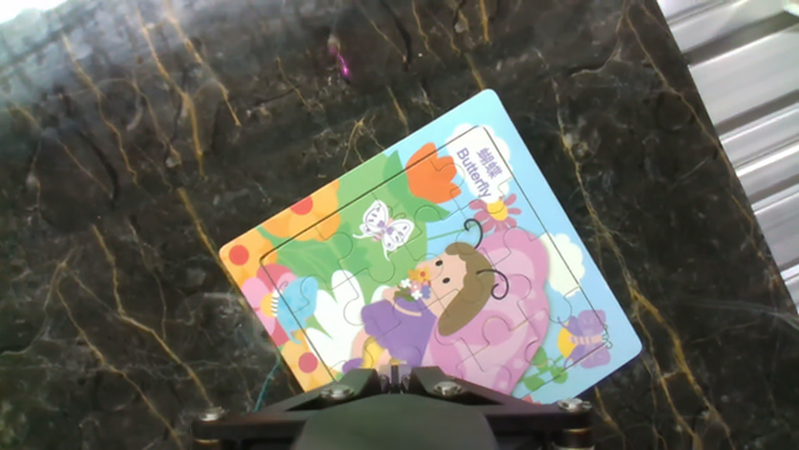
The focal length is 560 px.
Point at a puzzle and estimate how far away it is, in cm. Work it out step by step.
Pixel: (430, 244)
Endpoints: (300, 380), (568, 220)
Apparent span = √((568 − 300)² + (380 − 220)²) = 312 px
Physical span ≈ 14.6 cm
Distance from the camera = focal length × physical span ÷ apparent span = 560 × 14.6 ÷ 312 = 26.2 cm
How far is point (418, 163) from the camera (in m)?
0.263
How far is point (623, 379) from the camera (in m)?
0.278
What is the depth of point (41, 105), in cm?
24.9
